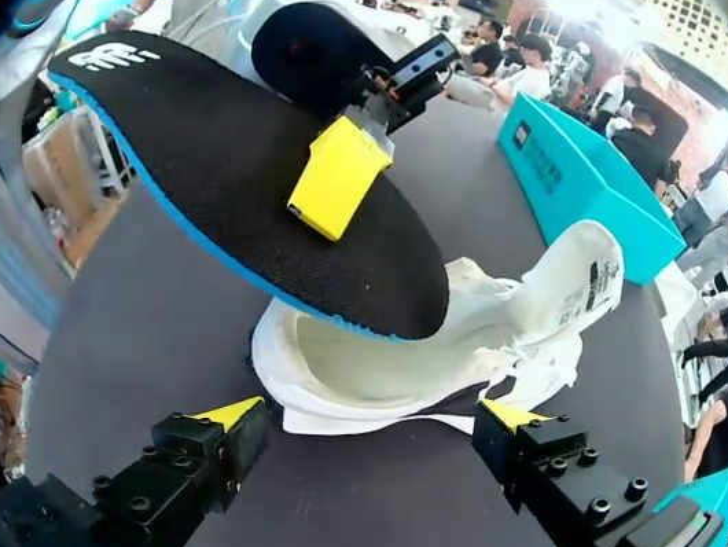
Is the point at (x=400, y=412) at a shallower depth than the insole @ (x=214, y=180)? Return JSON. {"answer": false}
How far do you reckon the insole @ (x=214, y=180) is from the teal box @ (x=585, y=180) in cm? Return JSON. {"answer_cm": 41.6}
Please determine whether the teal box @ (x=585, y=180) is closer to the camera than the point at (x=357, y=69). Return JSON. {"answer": false}
